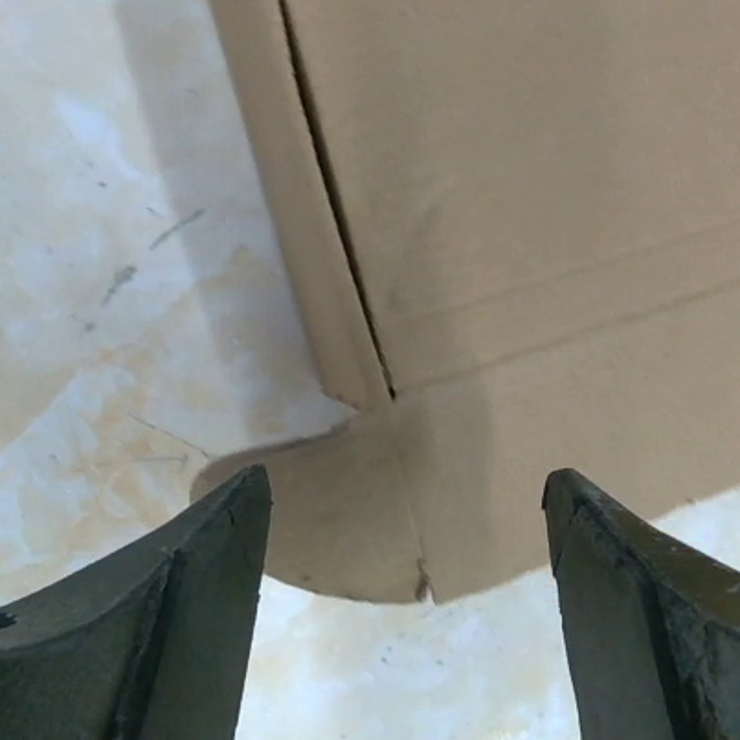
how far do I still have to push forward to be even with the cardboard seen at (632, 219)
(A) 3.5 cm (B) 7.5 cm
(B)
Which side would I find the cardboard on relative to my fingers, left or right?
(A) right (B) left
(A)
